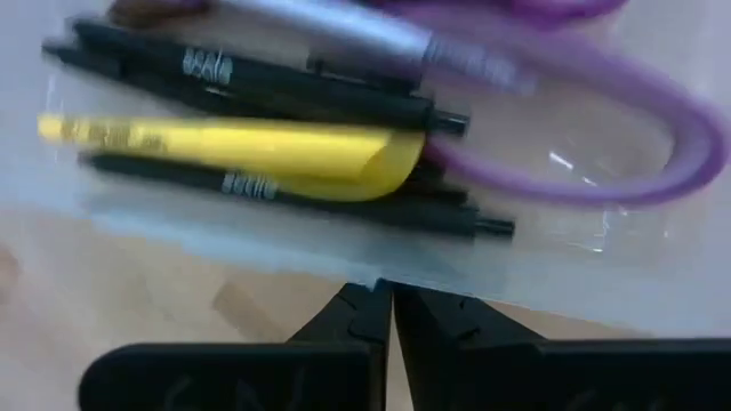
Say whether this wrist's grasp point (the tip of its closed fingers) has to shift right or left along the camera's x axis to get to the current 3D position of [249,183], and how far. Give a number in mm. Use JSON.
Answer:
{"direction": "left", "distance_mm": 44}

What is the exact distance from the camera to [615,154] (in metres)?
0.106

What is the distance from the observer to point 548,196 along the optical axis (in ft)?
0.343

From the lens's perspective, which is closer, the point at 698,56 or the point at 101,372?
the point at 101,372

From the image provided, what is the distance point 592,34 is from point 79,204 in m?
0.174

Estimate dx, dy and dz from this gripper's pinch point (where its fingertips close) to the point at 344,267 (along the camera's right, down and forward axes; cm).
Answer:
(-1.7, 0.0, 0.3)

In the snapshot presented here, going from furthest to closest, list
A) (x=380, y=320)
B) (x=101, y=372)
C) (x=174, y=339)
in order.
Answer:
(x=174, y=339) > (x=380, y=320) > (x=101, y=372)

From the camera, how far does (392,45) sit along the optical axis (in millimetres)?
101

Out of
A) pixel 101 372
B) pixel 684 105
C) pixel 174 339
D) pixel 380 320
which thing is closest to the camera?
pixel 101 372

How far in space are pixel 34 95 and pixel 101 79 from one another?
36mm

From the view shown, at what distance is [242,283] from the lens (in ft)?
0.393

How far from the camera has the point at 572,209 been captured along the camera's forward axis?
0.354ft

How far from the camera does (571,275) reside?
0.108m

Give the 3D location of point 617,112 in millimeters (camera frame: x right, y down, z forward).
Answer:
(72, -26, 105)

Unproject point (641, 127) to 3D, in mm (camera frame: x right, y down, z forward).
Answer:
(79, -22, 104)

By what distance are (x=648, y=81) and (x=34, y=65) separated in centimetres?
19.8

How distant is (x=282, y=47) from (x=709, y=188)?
0.129 meters

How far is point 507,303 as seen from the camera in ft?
0.362

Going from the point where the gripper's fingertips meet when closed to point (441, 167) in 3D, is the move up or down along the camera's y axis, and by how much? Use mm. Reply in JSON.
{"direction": "up", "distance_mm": 30}

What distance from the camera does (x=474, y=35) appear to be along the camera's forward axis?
0.336ft

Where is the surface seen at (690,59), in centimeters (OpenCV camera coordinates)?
(8.8, -3.9, 9.9)

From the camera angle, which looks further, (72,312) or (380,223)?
(72,312)

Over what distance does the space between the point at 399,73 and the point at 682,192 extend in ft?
0.275

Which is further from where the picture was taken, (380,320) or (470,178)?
(470,178)

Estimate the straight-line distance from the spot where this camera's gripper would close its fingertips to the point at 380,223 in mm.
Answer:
14

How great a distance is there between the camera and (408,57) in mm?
102

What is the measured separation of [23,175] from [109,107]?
0.046 meters
